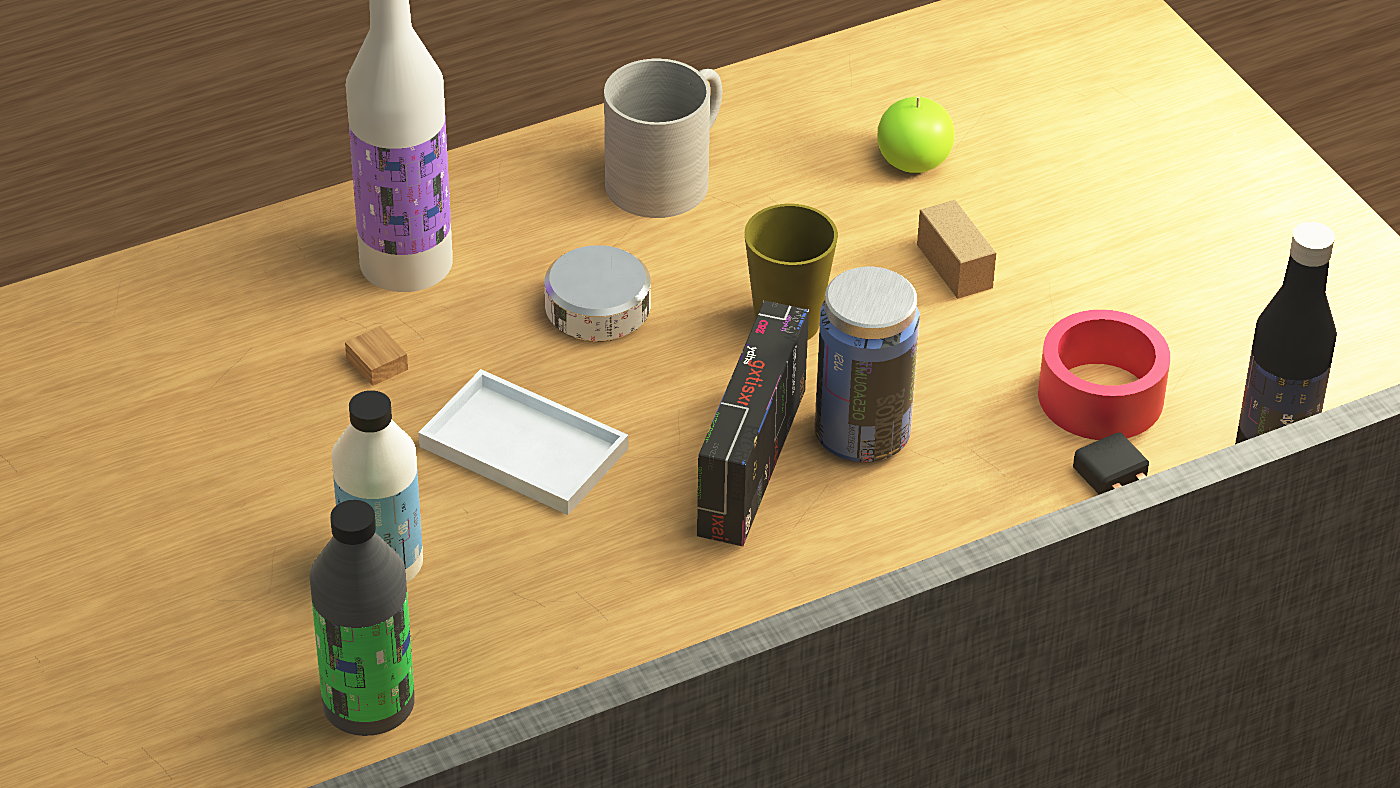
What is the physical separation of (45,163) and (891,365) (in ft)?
6.248

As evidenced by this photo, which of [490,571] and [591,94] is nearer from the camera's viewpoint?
[490,571]

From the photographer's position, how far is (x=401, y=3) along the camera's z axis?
2508mm

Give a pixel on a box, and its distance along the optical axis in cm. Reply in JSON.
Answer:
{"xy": [752, 423], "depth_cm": 244.3}

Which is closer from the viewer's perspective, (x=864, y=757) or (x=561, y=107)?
(x=864, y=757)

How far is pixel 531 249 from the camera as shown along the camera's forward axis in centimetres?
271.4

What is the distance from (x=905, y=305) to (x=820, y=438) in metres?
0.146

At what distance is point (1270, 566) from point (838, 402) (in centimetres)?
67.0

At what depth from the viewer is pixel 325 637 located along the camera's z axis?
7.465 feet

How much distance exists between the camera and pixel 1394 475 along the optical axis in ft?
6.132

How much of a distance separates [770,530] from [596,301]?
25.8cm

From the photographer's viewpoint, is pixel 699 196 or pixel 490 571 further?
pixel 699 196

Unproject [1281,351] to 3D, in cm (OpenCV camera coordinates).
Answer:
(42.8, -3.1, 242.9)

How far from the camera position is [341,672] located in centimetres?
229.1

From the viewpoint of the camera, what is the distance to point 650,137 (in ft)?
8.810

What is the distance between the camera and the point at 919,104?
275.8 centimetres

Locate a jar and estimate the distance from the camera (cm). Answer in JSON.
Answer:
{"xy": [866, 364], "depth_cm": 246.0}

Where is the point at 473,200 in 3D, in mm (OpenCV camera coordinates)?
(-189, -162, 2758)

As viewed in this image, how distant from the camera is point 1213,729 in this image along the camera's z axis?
6.407 ft
